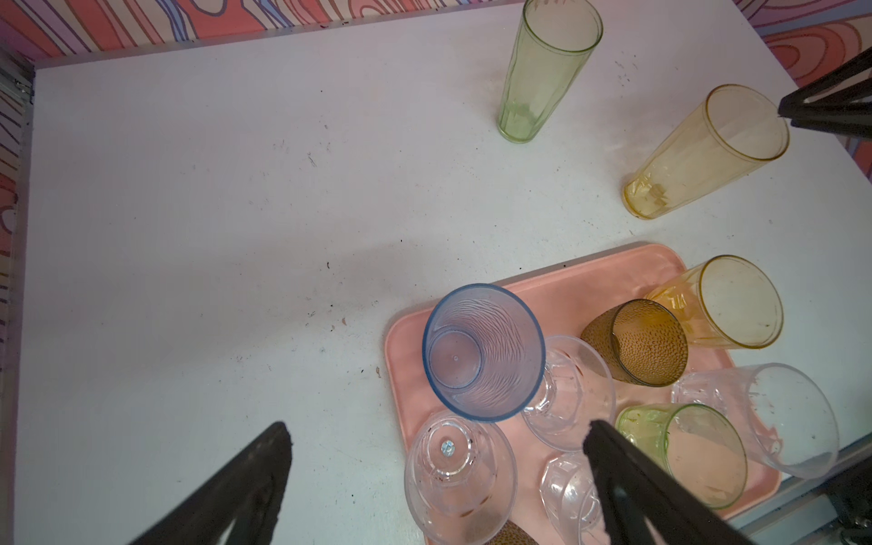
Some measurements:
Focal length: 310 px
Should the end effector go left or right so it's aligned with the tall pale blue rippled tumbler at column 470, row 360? That's right.
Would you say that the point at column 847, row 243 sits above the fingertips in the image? Yes.
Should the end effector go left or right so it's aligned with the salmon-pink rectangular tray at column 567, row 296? That's right.
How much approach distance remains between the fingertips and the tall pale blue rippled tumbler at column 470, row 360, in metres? I'd say 0.194 m.
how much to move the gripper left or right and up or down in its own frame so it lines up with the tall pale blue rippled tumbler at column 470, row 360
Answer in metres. It's 0.038 m right and 0.146 m down.
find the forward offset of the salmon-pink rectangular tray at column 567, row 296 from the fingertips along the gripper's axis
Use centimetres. Looks like 25.1 cm.
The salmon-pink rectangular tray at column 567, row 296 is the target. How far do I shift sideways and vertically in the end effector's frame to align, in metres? You'd move 0.159 m right and 0.106 m down.
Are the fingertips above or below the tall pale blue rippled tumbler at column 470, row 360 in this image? In the image, the fingertips are below the tall pale blue rippled tumbler at column 470, row 360.
